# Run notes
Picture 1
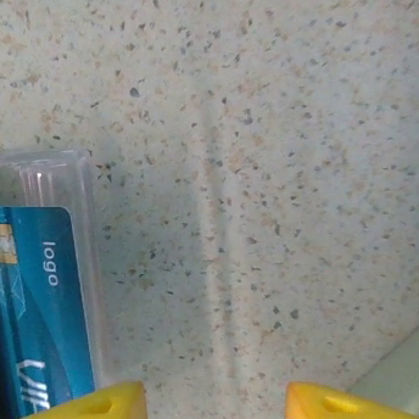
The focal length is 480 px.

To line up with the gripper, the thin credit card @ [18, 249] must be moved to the right in this image.
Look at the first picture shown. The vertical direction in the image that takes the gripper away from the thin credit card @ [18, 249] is down.
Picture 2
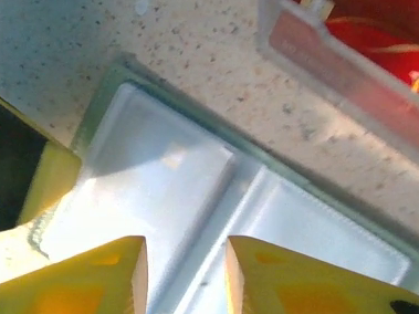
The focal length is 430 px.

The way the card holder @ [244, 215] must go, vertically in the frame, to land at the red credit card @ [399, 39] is up.
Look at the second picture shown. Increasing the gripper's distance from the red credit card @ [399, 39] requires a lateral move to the left.
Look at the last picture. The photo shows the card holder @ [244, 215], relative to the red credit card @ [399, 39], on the left.
